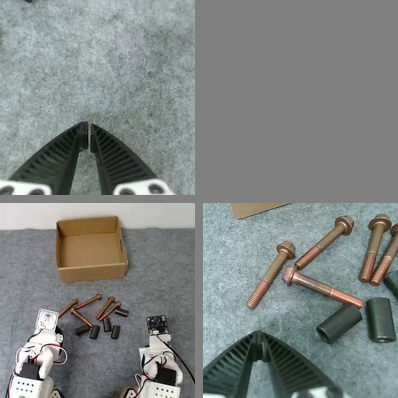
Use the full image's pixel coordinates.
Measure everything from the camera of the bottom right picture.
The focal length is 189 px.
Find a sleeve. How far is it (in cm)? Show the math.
Position in the image: (339, 323)
Opposite edges: (321, 337), (356, 308)
Span in the image = sqrt((356 - 321)**2 + (337 - 308)**2) = 45 px
Actual span ~ 3.7 cm
Depth = focal length * actual span / span in the image = 189 * 3.7 / 45 = 15.5 cm
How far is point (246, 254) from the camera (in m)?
0.202
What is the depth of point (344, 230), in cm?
19.3
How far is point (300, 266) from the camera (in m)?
0.184
